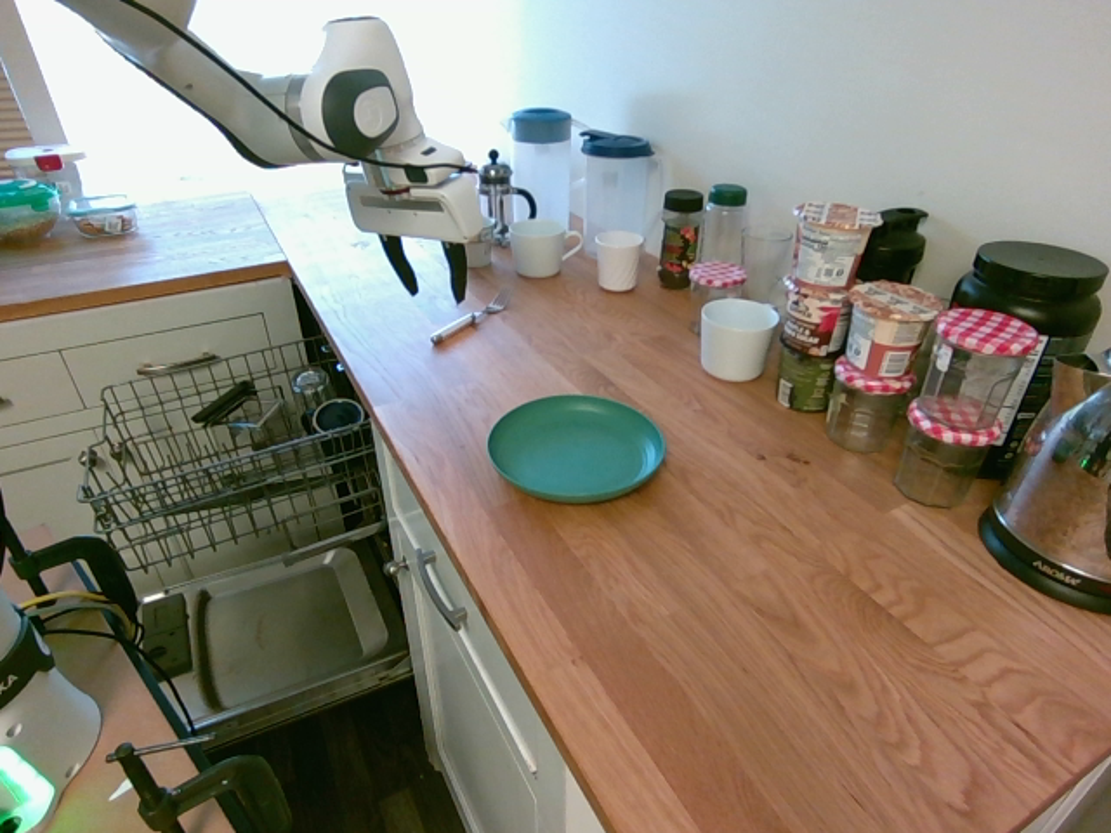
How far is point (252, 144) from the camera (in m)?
0.72
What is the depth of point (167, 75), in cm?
62.0
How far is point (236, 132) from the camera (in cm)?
71.2
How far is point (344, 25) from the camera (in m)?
0.70
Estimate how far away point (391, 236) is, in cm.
90.5
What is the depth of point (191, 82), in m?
0.64
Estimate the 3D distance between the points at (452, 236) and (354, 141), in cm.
17.3
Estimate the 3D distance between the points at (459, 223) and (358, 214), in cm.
17.8
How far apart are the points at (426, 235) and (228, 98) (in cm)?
25.9
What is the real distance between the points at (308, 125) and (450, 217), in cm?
19.2
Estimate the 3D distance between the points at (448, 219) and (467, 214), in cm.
2.5
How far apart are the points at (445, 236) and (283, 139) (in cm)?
21.3
